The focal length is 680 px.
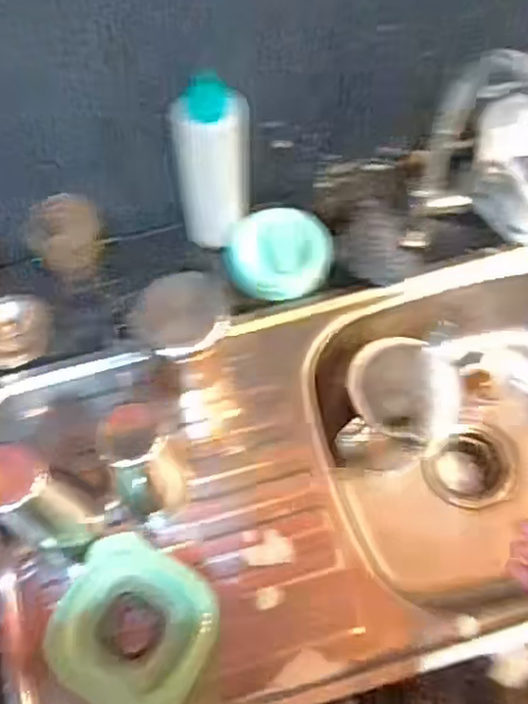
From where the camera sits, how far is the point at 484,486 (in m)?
0.82

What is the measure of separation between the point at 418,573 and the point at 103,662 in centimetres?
33.3

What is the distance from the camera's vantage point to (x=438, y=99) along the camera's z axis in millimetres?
854

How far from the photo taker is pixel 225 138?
0.68 meters

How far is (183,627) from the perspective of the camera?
1.863ft

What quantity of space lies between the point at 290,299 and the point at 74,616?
0.41 metres

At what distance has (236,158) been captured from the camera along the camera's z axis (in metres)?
0.71

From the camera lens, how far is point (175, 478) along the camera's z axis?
2.156 ft

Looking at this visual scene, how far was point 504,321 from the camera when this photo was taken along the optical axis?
3.075ft

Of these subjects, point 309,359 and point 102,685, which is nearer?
point 102,685

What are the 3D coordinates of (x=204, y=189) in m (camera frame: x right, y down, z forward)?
(-0.063, -0.166, 0.735)

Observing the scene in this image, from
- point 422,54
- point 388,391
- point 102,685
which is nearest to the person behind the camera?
point 102,685

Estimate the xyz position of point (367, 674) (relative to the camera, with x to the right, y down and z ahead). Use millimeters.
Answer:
(91, 283, 573)

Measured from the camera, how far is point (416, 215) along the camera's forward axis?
0.78m

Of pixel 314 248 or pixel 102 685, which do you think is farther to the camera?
pixel 314 248

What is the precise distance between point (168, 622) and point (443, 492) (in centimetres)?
37.7

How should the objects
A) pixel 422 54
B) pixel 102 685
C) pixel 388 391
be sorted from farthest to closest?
pixel 422 54
pixel 388 391
pixel 102 685

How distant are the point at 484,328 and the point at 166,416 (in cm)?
46.5

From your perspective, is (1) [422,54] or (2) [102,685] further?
(1) [422,54]

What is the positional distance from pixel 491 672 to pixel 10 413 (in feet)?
1.78

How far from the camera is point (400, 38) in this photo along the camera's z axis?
82.3cm

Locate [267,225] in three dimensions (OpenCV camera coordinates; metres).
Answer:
(0.003, -0.135, 0.770)

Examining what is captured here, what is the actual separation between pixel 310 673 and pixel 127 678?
0.534ft
